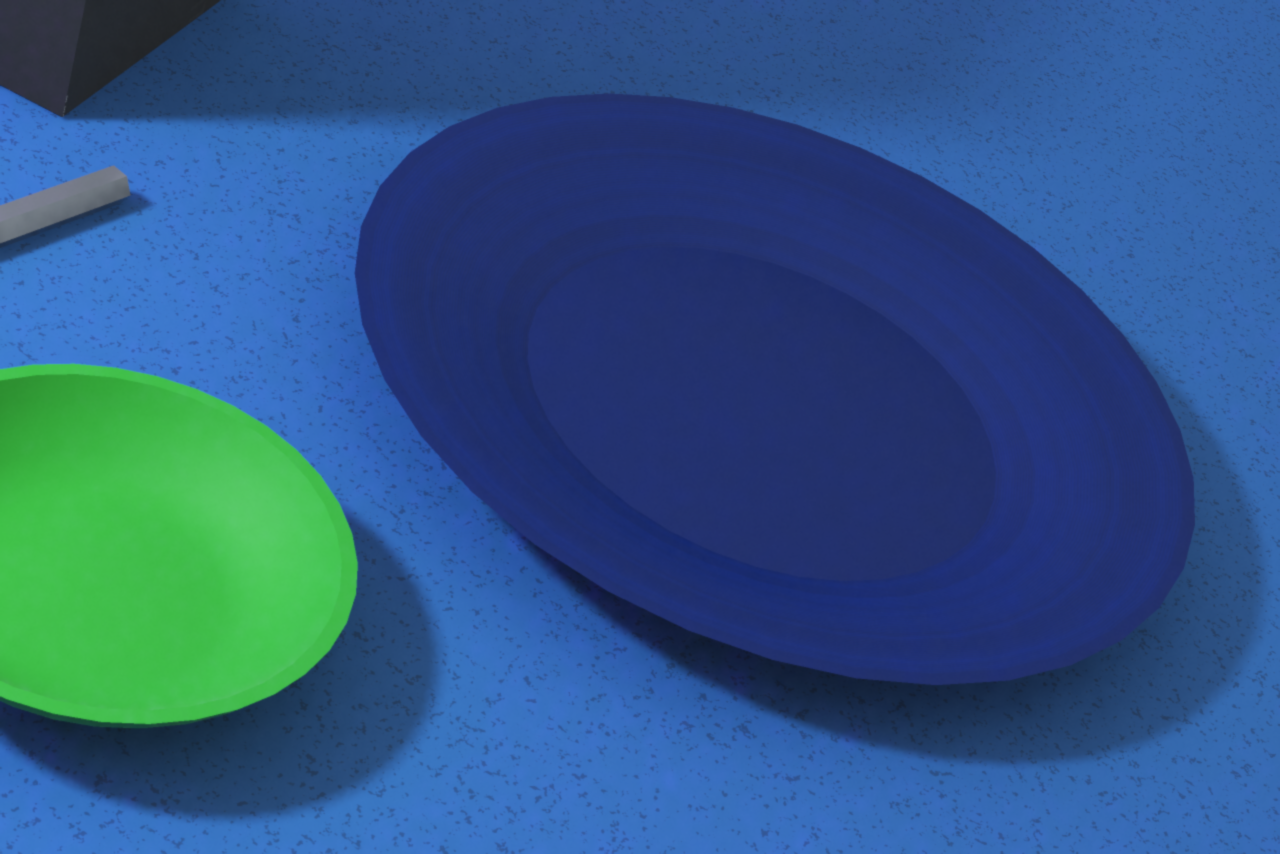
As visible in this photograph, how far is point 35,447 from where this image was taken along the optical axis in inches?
18.62

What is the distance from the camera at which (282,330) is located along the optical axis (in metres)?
0.536

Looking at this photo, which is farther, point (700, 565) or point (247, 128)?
point (247, 128)

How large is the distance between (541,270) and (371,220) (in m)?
0.046

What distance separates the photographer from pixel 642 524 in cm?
51.4

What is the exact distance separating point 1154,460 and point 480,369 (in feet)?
0.518

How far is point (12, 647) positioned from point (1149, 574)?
0.240m

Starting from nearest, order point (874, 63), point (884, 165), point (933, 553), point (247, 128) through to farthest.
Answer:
point (933, 553) < point (247, 128) < point (884, 165) < point (874, 63)

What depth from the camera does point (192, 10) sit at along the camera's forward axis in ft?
2.001

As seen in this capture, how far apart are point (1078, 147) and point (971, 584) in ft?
0.709

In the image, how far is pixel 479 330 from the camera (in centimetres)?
54.2

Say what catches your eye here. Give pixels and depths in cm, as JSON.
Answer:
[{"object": "bowl", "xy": [157, 551], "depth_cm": 46.9}]

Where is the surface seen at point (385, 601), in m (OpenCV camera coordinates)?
(-0.049, 0.034, 0.483)

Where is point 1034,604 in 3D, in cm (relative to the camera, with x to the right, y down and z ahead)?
(8.3, 3.7, 52.3)

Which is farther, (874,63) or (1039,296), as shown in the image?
(874,63)

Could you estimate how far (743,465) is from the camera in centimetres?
54.3

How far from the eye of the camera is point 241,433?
1.576ft

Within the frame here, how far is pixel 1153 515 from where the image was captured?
21.83 inches
